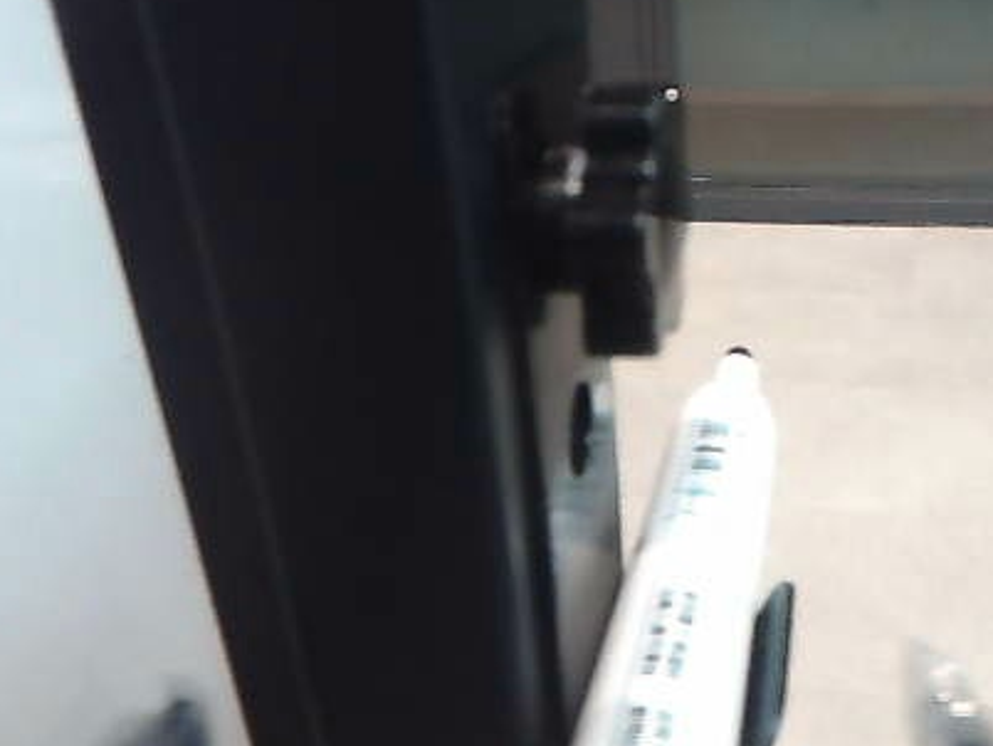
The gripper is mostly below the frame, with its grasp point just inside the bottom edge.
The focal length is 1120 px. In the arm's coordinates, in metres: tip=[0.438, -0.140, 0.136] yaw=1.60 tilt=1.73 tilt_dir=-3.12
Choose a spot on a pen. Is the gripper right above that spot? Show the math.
Pen: pixel (678, 641)
Where the gripper would land: (561, 712)
Gap right in the image ~ 0.010 m
Gap up in the image ~ 0.012 m
Image right, in the arm's axes = (cos(yaw), sin(yaw)) = (cos(1.60), sin(1.60)) = (-0.029, 1.000)
Image up, in the arm's axes = (-sin(yaw), cos(yaw)) = (-1.000, -0.029)
Move = gap right * image right + gap up * image up = 0.010 * (-0.029, 1.000) + 0.012 * (-1.000, -0.029) = (-0.012, 0.010) m
Target = tip + move = (0.438, -0.140) + (-0.012, 0.010) = (0.426, -0.130) m
Distance to move = sqrt((-0.012)**2 + 0.010**2) = 0.016 m
Lined up (within 0.02 m)? 0.016 < 0.02, so yes
